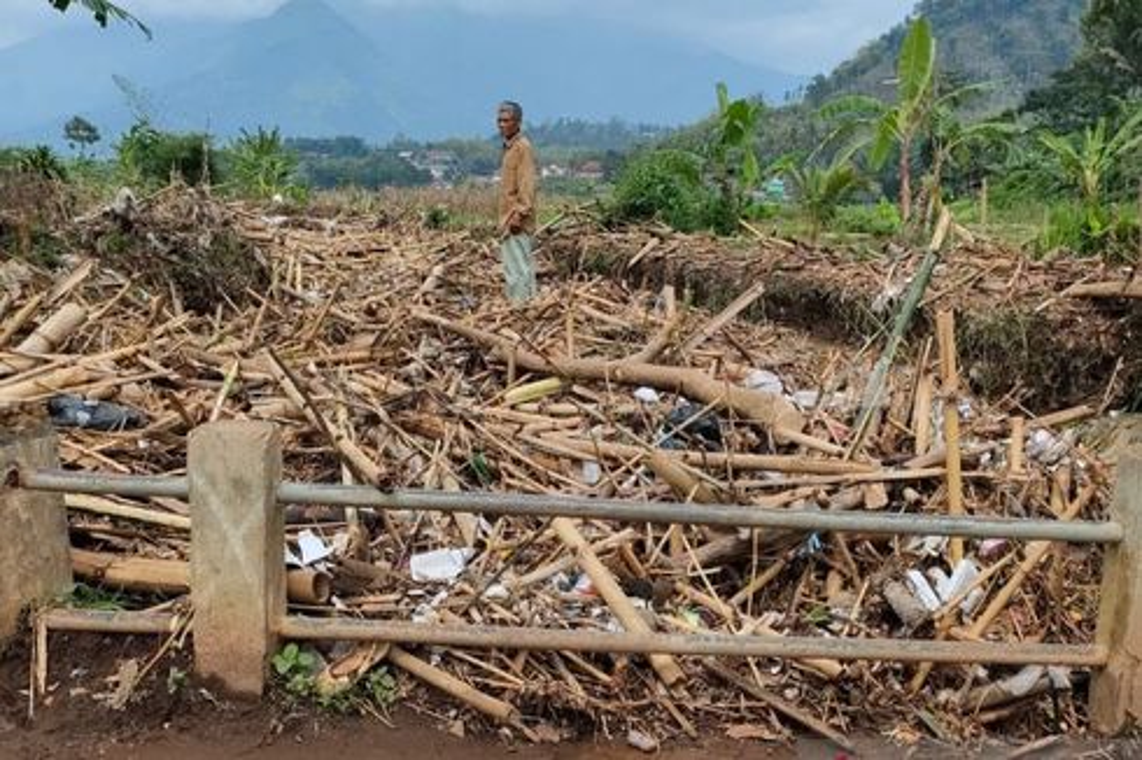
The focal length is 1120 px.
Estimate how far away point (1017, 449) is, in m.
4.85
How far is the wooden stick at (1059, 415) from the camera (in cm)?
557.6
